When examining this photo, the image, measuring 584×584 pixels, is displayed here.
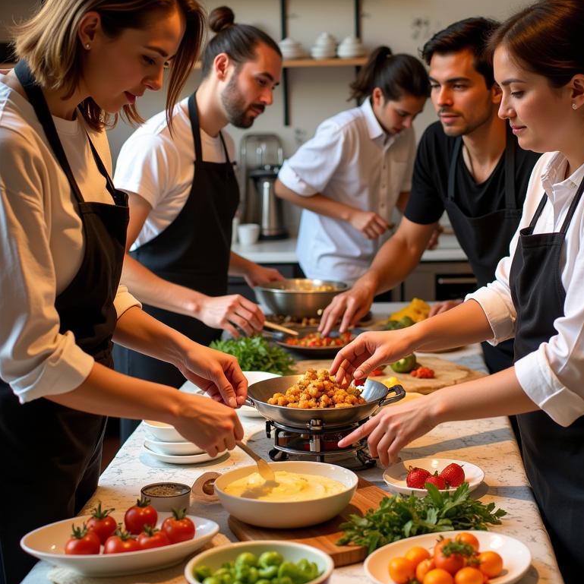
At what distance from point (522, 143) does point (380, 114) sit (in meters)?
2.47

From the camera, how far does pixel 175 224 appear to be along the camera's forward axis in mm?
3224

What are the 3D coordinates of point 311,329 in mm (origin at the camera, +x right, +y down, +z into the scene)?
(63, 118, 3001)

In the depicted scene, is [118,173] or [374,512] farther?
[118,173]

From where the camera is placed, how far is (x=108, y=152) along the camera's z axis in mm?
1961

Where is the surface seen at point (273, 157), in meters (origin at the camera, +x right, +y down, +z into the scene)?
(-0.11, -0.81, 5.69)

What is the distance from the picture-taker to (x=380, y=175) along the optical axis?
4464mm

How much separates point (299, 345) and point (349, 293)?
11.4 inches

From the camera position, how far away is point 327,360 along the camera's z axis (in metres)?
2.81

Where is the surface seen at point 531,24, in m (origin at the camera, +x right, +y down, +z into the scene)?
(0.44, -0.49, 1.72)

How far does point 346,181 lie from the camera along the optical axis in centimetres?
437

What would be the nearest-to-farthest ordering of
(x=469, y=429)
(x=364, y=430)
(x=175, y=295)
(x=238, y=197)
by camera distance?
1. (x=364, y=430)
2. (x=469, y=429)
3. (x=175, y=295)
4. (x=238, y=197)

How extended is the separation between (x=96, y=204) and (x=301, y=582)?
79 centimetres

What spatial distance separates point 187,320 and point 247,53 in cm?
96

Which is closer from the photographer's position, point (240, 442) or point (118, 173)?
point (240, 442)

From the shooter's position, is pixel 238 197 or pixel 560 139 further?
pixel 238 197

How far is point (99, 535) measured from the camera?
57.4 inches

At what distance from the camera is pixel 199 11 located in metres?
1.86

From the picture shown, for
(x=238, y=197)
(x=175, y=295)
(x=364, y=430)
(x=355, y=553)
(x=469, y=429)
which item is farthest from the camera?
(x=238, y=197)

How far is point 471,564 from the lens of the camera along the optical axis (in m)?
1.37

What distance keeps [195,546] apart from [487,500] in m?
0.57

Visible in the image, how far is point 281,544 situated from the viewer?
1.40 metres

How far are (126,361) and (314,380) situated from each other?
4.59 ft
